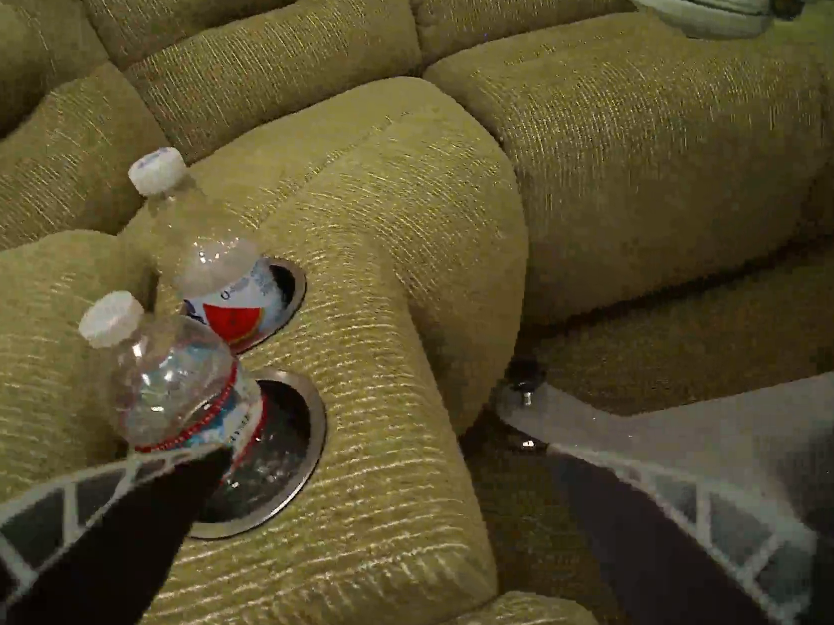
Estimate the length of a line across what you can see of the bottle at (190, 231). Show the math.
Physical span ≈ 13.5 cm
Edges: (142, 158), (257, 331)
Apparent span = sqrt((257 - 142)^2 + (331 - 158)^2) = 208 px
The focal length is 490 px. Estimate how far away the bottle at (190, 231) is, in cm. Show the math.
Distance = focal length * physical span / apparent span = 490 * 13.5 / 208 = 31.8 cm
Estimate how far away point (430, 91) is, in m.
0.836
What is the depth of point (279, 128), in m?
0.838
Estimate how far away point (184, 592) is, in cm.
21.8
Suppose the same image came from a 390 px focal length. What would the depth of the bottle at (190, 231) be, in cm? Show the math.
Distance = focal length * physical span / apparent span = 390 * 13.5 / 208 = 25.3 cm
